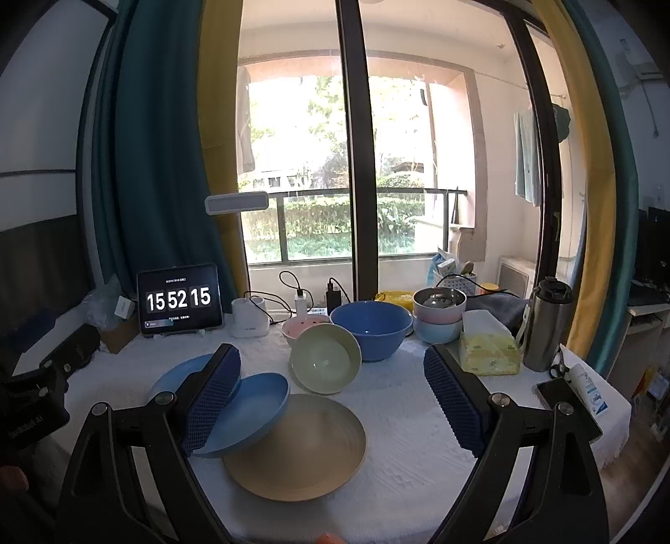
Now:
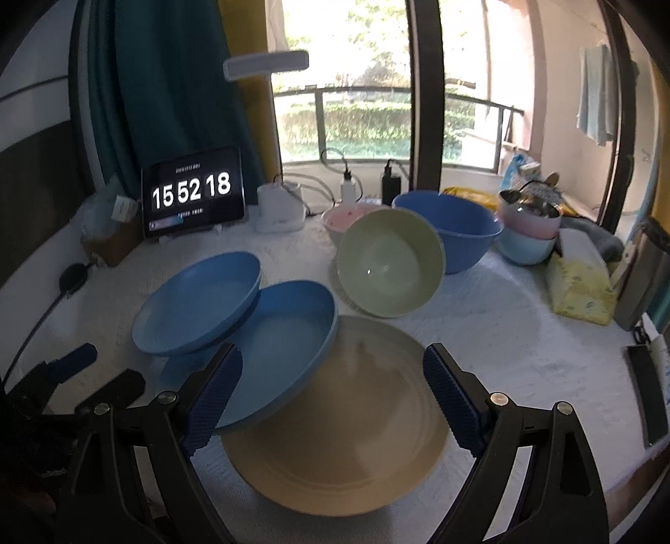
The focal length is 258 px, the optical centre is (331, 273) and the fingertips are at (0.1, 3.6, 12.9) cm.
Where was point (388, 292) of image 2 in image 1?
[328, 377]
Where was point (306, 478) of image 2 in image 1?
[276, 484]
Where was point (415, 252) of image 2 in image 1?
[346, 350]
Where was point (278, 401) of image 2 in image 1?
[252, 437]
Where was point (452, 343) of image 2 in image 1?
[373, 406]
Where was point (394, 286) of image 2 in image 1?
[332, 373]
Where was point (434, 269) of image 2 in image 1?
[356, 361]
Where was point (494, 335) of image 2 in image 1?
[407, 398]
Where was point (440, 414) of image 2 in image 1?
[360, 444]
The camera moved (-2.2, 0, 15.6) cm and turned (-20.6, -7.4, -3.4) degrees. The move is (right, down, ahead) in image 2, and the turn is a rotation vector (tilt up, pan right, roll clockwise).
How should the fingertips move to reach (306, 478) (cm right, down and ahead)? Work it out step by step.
In image 1: (276, 484)
Lens distortion: too large to triangulate
Depth by eye ≈ 15.0 cm
Right of the camera ≈ -1.9 cm
Down from the camera ≈ 15.6 cm
From the fingertips = (right, down, depth) − fingertips = (-1.9, 15.6, 15.0) − (0.1, 3.6, 12.9) = (-2.0, 12.0, 2.1) cm
Between the fingers? no
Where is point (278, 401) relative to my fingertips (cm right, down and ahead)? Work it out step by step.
In image 1: (252, 437)
Lens distortion: too large to triangulate
Depth by eye ≈ 13.2 cm
Right of the camera ≈ -3.0 cm
Down from the camera ≈ 7.3 cm
From the fingertips = (right, down, depth) − fingertips = (-3.0, 7.3, 13.2) − (0.1, 3.6, 12.9) = (-3.1, 3.7, 0.3) cm
Between the fingers? no
